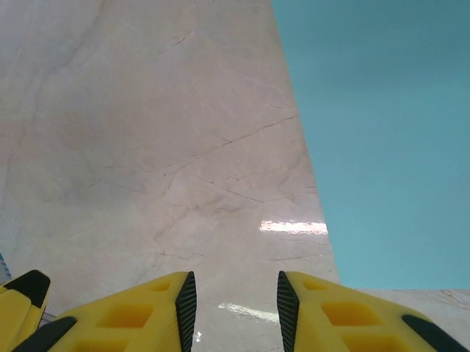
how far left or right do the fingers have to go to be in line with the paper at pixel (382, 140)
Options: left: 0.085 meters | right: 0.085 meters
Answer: right: 0.085 meters
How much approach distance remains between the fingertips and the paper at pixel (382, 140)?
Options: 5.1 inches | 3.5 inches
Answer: 3.5 inches
